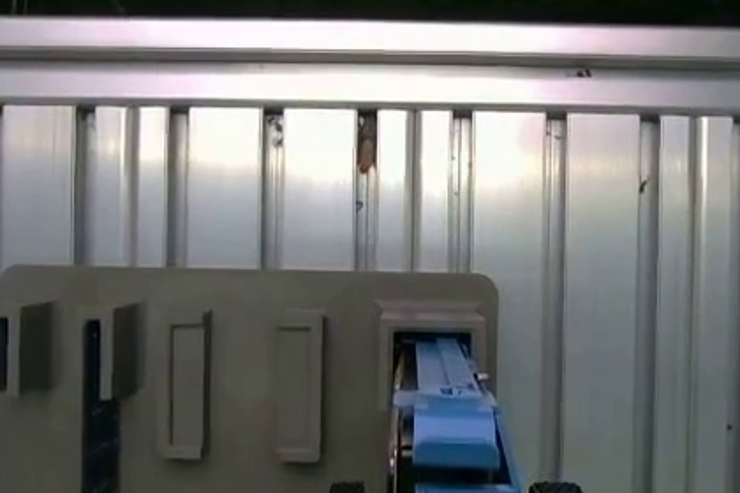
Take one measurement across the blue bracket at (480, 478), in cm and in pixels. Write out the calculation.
True span ≈ 2.1 cm
Edge pixels: (416, 484), (516, 476)
Span in pixels = √((516 - 416)² + (484 - 476)²) = 100 px
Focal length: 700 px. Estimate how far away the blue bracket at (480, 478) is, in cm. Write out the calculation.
Depth = focal length · true span / span in pixels = 700 · 2.1 / 100 = 14.7 cm
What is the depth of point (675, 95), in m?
0.296
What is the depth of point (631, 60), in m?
0.296
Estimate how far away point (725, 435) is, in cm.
29.7
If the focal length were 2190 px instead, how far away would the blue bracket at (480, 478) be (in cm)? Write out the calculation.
Depth = focal length · true span / span in pixels = 2190 · 2.1 / 100 = 46.0 cm
